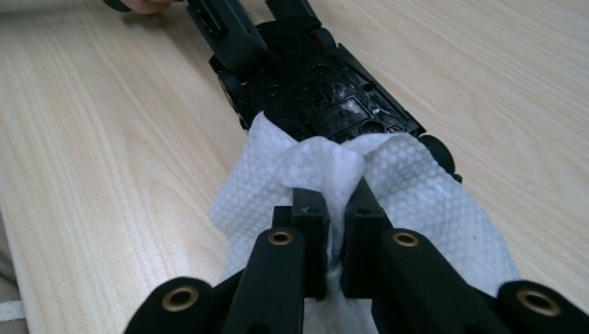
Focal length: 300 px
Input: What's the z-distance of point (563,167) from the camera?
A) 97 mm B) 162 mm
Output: B
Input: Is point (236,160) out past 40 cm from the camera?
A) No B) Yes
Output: A
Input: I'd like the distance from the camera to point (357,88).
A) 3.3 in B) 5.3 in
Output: B
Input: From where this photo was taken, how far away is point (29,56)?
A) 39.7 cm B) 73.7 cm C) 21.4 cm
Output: C
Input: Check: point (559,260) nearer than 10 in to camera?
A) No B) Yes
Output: B
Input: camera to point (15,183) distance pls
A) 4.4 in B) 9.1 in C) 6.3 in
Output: C
